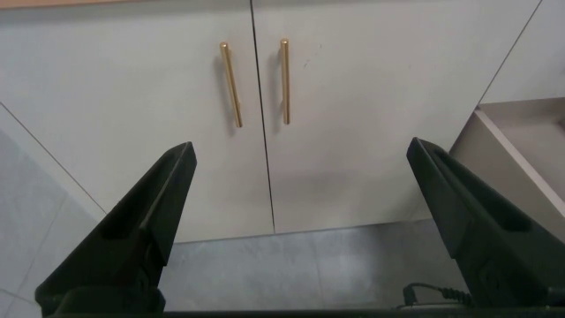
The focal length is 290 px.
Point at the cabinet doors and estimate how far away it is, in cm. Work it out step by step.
Pixel: (177, 132)
Opposite edges: (28, 130), (259, 115)
Size in the image = √((259 - 28)² + (130 - 115)²) = 231 px
Actual size ≈ 35.8 cm
Depth = focal length · actual size / size in the image = 290 · 35.8 / 231 = 44.9 cm
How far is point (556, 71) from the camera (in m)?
0.47
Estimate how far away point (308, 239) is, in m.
0.93
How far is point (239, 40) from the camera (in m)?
0.36
